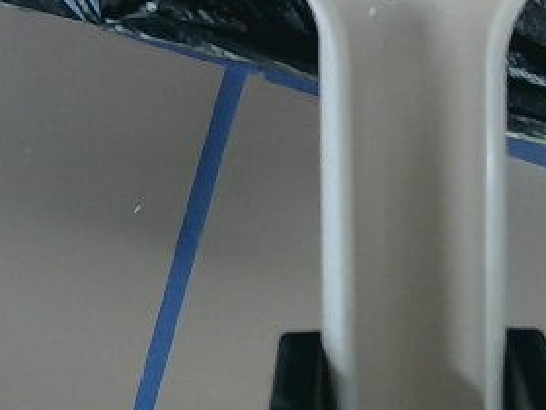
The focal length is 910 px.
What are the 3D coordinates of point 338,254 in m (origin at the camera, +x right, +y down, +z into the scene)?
(0.011, 0.008, 0.148)

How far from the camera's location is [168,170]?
1.404 ft

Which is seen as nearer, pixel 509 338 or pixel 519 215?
pixel 509 338

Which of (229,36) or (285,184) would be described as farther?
(285,184)

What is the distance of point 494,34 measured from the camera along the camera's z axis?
0.144m

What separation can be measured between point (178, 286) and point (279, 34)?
0.544ft

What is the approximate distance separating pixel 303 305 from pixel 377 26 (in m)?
0.297

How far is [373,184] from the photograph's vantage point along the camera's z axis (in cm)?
15.1

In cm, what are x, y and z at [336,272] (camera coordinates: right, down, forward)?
(1.0, 1.1, 14.8)

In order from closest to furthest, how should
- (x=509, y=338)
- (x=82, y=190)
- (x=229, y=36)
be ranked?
(x=509, y=338) → (x=229, y=36) → (x=82, y=190)

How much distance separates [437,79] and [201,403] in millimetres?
334

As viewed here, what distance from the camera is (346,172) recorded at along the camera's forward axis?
0.149m

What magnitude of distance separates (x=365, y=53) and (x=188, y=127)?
0.277 m

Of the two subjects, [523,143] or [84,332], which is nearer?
[523,143]

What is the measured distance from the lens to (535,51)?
31.3cm

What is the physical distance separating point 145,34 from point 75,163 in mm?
134

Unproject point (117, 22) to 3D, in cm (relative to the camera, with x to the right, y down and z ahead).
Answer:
(-5.2, -6.1, 30.9)

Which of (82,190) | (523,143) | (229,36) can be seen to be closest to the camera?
(229,36)

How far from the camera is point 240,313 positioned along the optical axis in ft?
1.451

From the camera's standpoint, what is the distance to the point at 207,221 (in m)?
0.432

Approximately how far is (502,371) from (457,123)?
0.041 m

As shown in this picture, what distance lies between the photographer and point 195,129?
0.422 meters

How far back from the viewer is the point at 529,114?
1.025ft
